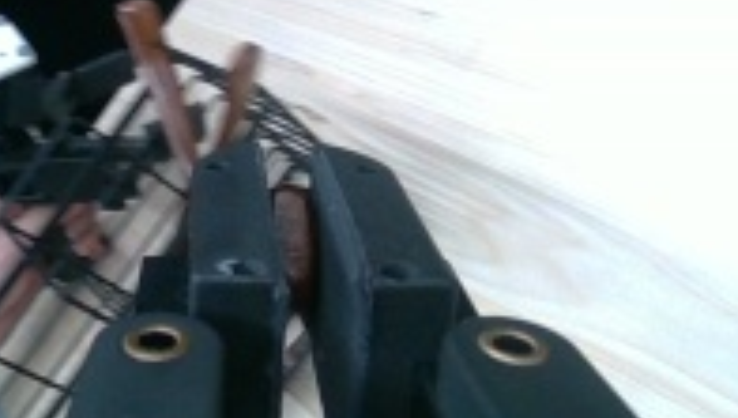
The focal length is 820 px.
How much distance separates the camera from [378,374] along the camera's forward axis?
81 millimetres

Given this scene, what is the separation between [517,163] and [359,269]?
0.32 m

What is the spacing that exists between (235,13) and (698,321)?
363 mm

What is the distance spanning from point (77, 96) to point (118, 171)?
0.257 feet

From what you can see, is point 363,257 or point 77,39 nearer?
point 363,257

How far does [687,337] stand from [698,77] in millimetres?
112

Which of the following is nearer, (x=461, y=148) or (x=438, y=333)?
(x=438, y=333)

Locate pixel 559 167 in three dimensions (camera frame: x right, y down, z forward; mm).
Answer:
(81, -19, 385)

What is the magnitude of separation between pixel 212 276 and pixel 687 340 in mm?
284

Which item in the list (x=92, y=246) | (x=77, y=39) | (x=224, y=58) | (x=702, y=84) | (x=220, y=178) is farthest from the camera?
(x=77, y=39)

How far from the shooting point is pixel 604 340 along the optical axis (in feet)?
1.12

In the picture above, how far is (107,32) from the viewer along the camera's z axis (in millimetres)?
1136

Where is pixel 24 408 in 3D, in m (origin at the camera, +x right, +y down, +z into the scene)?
(-0.209, 0.123, 0.477)

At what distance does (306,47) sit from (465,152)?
14.6 centimetres

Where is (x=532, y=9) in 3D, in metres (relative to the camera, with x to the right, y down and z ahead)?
(0.080, -0.102, 0.432)

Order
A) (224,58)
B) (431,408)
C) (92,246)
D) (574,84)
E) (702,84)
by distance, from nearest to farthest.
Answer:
(431,408) → (702,84) → (574,84) → (92,246) → (224,58)

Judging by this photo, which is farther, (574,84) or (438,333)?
(574,84)

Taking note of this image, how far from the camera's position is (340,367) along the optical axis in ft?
0.29

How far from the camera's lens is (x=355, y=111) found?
0.46 m

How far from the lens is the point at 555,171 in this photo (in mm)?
385

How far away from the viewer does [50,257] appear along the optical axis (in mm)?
467

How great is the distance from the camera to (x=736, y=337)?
0.32 m

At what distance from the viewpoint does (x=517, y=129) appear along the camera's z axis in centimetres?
40.4
